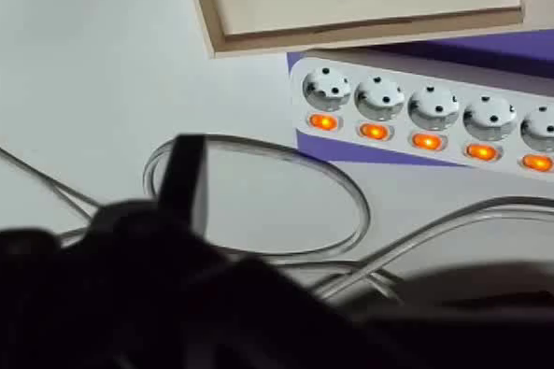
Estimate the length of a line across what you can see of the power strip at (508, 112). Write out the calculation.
True size ≈ 7.6 cm
Edges: (499, 170), (515, 74)
Size in pixels = sqrt((515 - 499)^2 + (170 - 74)^2) = 97 px
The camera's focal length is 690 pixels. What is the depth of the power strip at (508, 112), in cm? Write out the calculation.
Distance from the camera = focal length * true size / size in pixels = 690 * 7.6 / 97 = 54.1 cm
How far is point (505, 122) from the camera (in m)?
0.525
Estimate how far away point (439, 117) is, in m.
0.538
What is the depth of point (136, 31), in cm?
60.9
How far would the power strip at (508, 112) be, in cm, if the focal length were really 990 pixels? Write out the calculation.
Distance from the camera = focal length * true size / size in pixels = 990 * 7.6 / 97 = 77.6 cm
